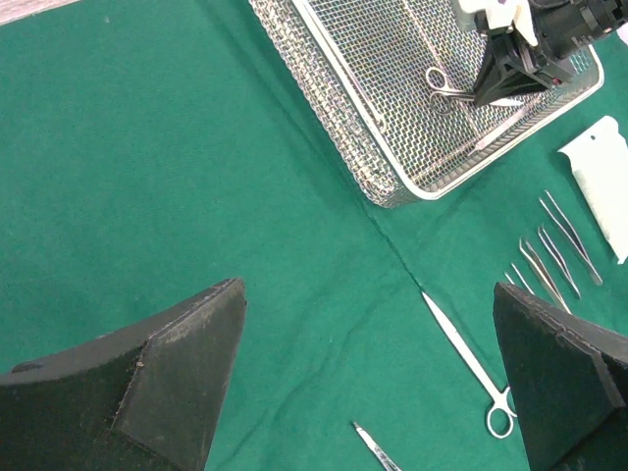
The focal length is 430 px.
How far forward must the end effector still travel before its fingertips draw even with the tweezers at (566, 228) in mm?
252 mm.

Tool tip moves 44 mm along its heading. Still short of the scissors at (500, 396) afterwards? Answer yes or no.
Yes.

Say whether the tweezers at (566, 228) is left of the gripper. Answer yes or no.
No.

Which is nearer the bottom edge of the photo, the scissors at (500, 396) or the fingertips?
The scissors at (500, 396).

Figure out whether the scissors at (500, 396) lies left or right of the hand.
Right.

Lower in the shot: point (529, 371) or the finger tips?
Point (529, 371).

